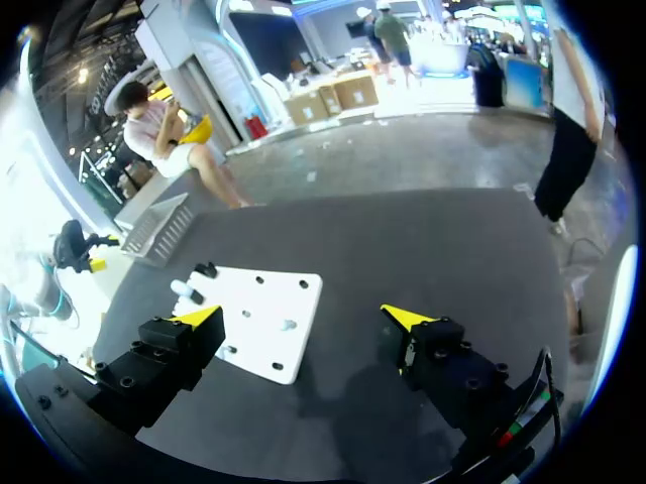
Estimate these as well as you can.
Of the point at 140,166 and the point at 198,269, is the latter farther from the camera?
No.

Give me the depth of the point at 488,309. Answer in a sentence.
The depth of the point at 488,309 is 17.8 cm.

What's the depth to the point at 265,249? Answer in a sentence.
The point at 265,249 has a depth from the camera of 39.1 cm.

